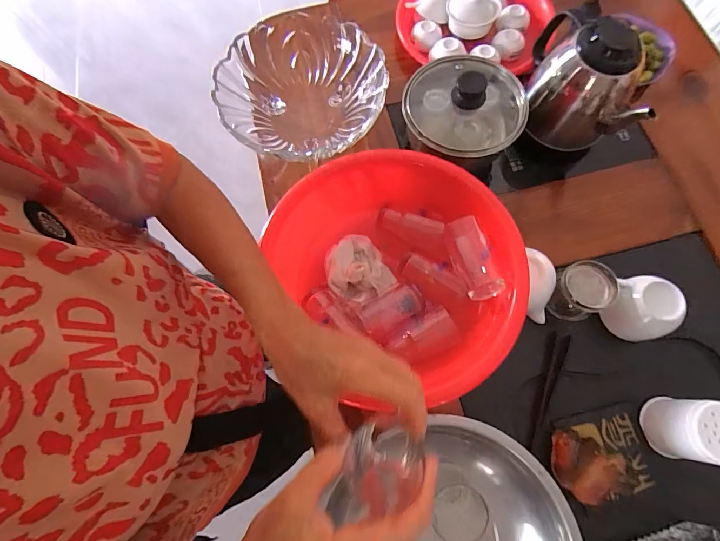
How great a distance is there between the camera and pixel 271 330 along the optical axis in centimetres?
29.7

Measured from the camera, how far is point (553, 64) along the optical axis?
530 millimetres

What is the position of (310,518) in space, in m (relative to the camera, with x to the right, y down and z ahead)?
(-0.031, 0.157, 0.243)

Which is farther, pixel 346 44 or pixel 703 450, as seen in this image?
pixel 346 44

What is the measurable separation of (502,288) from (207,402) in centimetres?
33.4

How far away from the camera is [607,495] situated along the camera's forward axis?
16.96 inches

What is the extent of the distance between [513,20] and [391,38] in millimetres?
209

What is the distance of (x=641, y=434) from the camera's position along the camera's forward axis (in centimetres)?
46.9

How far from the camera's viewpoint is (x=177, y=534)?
36.9cm

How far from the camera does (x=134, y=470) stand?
25.2cm

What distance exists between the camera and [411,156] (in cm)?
48.5

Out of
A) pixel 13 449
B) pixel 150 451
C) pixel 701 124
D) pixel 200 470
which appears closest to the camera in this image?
pixel 13 449

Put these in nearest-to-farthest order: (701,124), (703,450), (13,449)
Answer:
(13,449) → (703,450) → (701,124)

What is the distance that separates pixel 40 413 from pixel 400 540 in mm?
213

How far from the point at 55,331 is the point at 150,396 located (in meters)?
0.080

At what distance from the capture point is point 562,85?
0.526 m

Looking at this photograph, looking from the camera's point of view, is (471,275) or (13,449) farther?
(471,275)

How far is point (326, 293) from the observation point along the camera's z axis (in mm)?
492

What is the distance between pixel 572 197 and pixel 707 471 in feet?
1.255

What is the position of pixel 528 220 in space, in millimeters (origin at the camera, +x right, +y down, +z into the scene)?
(253, -75, 576)

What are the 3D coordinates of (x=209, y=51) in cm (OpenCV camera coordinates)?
(-66.2, -96.4, 168.4)

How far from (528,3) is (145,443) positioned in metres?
0.818

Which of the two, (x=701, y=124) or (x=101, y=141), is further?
(x=701, y=124)
